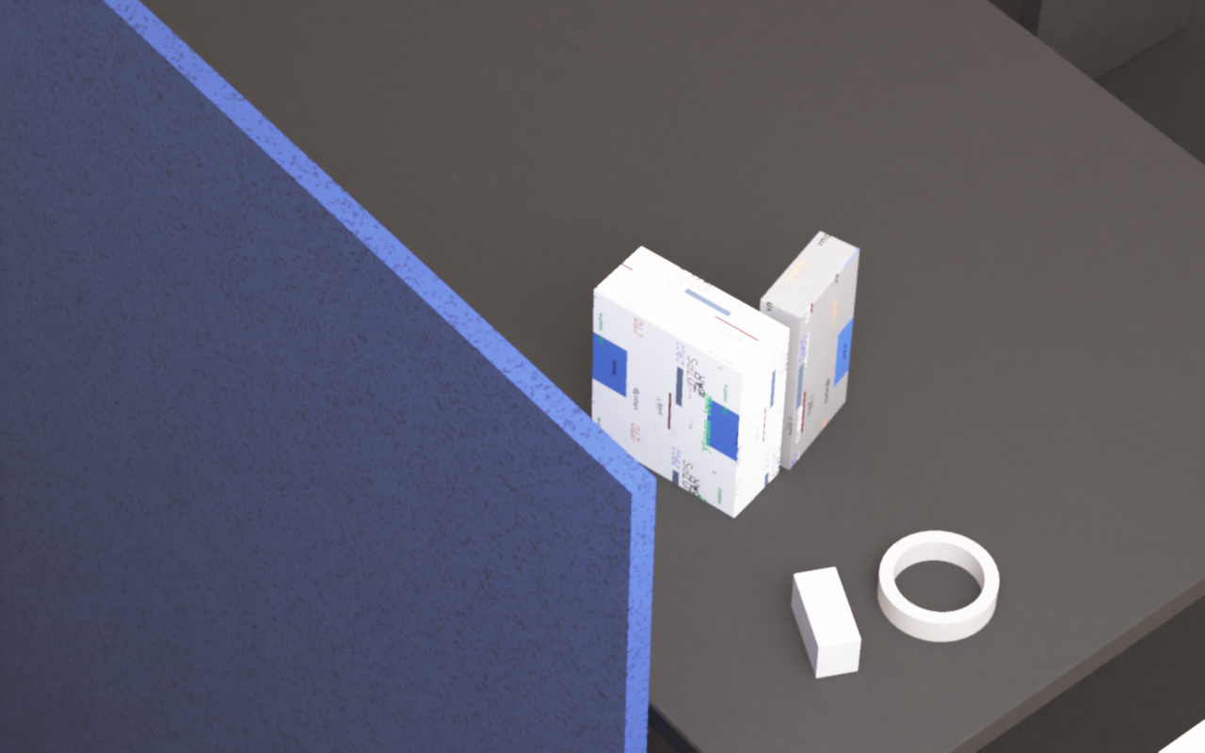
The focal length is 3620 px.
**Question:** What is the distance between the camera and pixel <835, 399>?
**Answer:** Approximately 3.12m.

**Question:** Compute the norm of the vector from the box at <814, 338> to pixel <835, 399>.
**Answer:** Around 0.13m, point to point.

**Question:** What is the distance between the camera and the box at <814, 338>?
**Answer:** 3.00m.

